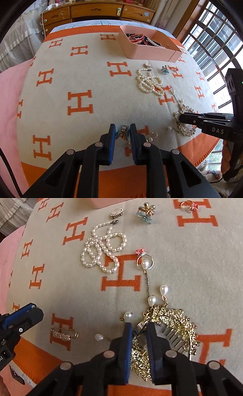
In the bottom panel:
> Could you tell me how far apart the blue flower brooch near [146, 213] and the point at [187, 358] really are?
14.3 cm
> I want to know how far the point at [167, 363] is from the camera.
7.2 cm
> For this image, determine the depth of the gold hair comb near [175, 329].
11.7 cm
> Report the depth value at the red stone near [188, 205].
12.8 cm
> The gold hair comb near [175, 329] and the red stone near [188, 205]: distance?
14.1 cm
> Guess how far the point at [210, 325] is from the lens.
10.5 cm
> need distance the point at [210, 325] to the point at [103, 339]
10.8 cm
